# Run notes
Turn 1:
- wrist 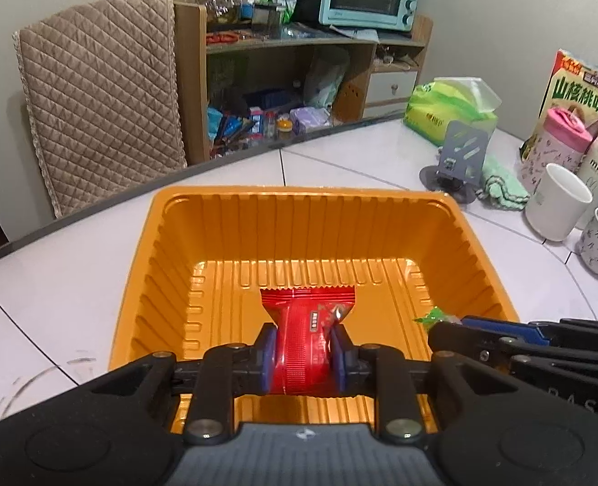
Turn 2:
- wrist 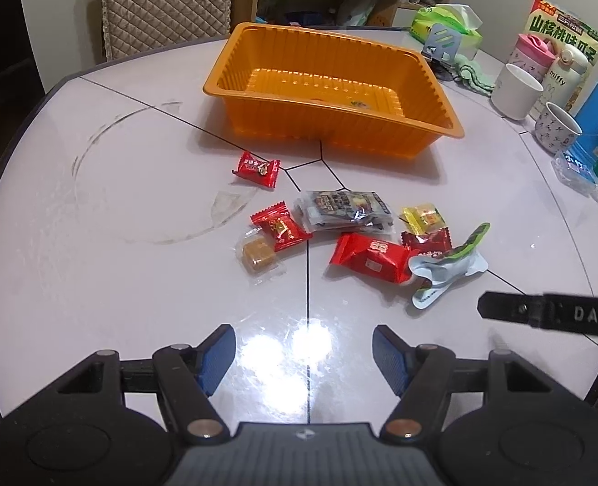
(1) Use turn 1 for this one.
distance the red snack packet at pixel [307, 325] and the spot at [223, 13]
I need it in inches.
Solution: approximately 38.4 inches
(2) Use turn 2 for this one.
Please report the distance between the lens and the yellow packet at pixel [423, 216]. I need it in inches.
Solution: approximately 12.6 inches
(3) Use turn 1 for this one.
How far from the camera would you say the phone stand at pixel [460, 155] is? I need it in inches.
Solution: approximately 15.4 inches
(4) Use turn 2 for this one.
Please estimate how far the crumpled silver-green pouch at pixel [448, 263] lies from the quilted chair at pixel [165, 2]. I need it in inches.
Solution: approximately 43.2 inches
